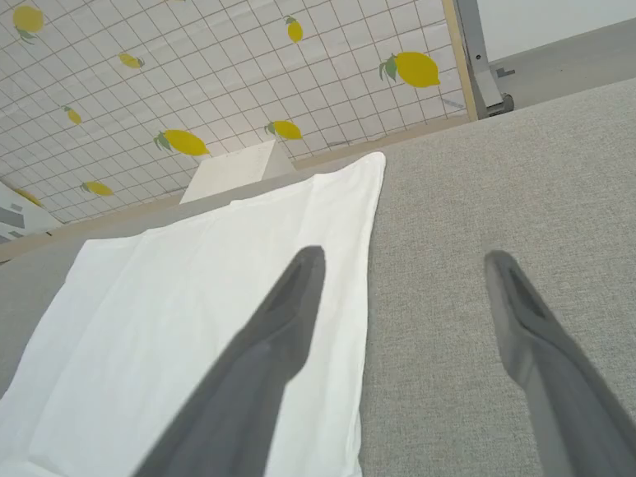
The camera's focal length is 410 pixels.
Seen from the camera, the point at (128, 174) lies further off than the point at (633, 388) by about 38.0 in.
